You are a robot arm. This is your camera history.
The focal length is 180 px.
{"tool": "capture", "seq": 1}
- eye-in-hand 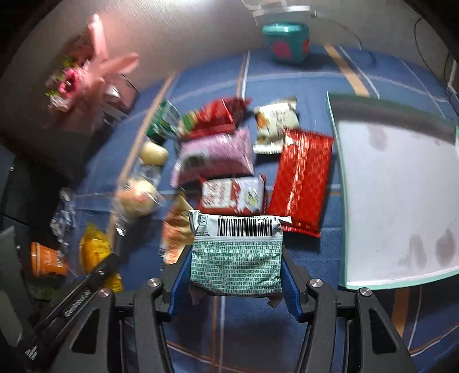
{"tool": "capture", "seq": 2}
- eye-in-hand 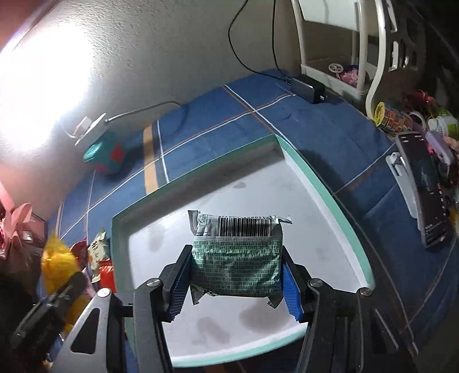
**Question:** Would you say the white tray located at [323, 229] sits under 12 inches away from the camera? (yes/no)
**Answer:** Yes

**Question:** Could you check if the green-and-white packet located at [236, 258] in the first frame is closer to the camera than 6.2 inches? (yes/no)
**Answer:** Yes

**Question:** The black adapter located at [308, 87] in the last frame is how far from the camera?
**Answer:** Roughly 10.6 inches from the viewpoint.

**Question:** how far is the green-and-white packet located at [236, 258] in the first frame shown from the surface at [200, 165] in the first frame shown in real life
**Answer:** approx 5.6 inches

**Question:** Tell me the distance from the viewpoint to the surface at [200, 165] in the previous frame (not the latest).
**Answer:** The camera is 8.3 inches from the surface at [200, 165] in the previous frame (not the latest).

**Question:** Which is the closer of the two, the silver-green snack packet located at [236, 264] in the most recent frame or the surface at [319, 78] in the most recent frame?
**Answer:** Should be the silver-green snack packet located at [236, 264] in the most recent frame.

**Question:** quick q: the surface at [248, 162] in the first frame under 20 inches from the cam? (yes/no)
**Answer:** Yes

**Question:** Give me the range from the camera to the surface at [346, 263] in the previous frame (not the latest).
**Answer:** Roughly 5.3 inches from the viewpoint.

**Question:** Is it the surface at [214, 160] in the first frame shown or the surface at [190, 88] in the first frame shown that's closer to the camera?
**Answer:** The surface at [214, 160] in the first frame shown is the nearer one.

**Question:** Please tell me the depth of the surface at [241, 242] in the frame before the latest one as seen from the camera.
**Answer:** Depth: 4.0 inches.

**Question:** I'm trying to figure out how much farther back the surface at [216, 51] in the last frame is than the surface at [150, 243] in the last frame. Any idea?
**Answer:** 3.1 inches.

